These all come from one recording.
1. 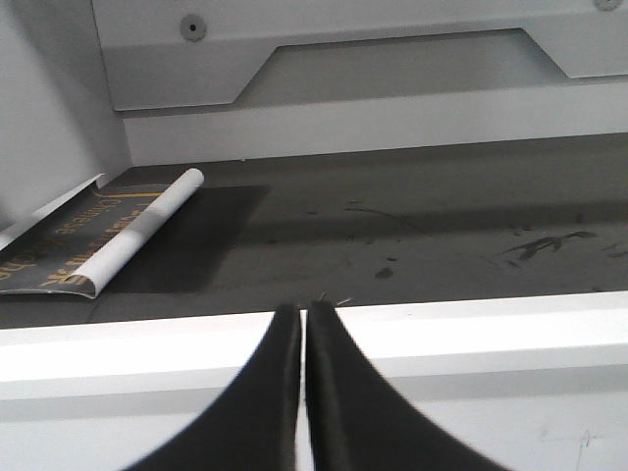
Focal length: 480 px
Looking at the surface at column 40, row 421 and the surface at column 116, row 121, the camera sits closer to the surface at column 40, row 421.
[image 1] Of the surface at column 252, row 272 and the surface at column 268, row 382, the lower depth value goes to the surface at column 268, row 382.
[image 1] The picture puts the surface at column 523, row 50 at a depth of 1025 mm.
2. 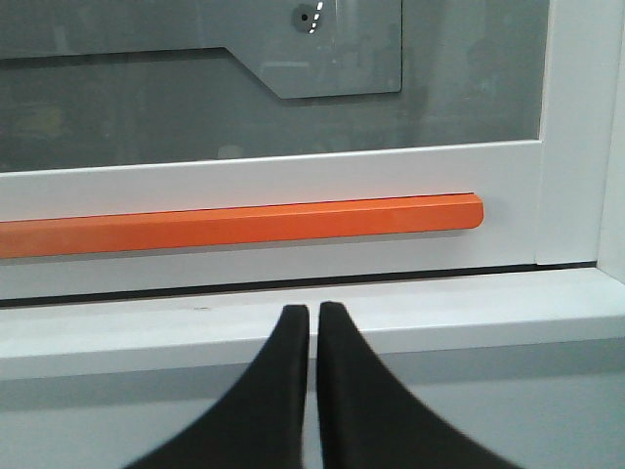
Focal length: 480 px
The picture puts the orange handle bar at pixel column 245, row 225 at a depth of 367 mm.
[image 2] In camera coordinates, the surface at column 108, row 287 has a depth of 394 mm.
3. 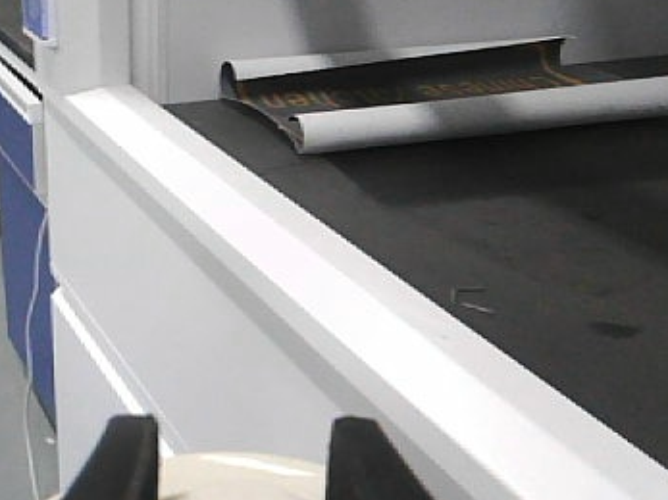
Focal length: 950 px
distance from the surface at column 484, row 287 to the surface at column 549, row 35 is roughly 602 mm
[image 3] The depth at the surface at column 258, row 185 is 640 mm.
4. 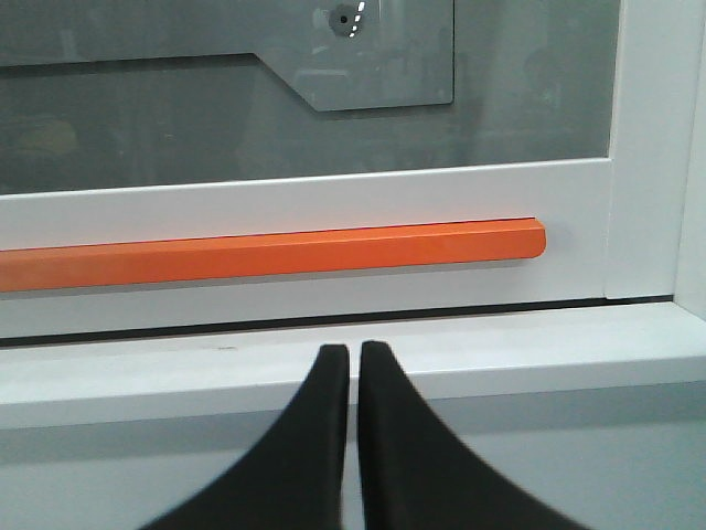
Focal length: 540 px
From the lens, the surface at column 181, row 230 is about 378 mm away.
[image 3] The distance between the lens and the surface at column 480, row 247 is 632 mm.
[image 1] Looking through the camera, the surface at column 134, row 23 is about 993 mm away.
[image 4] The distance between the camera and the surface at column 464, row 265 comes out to 394 mm.
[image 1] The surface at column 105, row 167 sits 980 mm from the camera.
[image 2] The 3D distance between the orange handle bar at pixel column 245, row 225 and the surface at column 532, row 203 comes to 233 mm.
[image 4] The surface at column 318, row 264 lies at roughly 370 mm from the camera.
